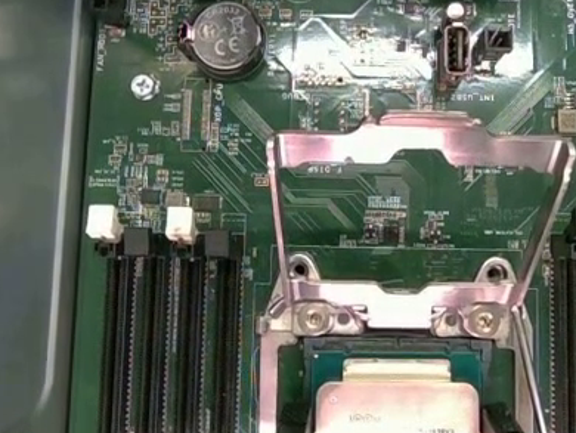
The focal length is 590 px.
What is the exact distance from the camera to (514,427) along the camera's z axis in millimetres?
134

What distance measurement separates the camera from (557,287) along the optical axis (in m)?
0.157

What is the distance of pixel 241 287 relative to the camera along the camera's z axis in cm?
16.7

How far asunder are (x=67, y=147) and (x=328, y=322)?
0.288 feet

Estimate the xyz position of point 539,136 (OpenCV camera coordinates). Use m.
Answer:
(0.073, -0.023, 0.161)

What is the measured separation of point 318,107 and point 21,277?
89mm

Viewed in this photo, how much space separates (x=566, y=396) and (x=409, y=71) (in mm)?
101

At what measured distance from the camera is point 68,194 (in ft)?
0.560

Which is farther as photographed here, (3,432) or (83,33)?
(83,33)

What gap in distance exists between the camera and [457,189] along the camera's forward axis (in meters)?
0.164

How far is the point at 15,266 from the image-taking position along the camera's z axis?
150mm

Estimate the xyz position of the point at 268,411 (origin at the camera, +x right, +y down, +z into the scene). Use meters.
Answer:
(-0.005, 0.053, 0.165)

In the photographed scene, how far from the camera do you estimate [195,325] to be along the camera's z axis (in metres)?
0.166

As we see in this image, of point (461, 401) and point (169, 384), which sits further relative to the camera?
point (169, 384)

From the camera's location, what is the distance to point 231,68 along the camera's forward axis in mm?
166

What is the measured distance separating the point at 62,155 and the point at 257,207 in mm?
56

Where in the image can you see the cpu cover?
(421,147)
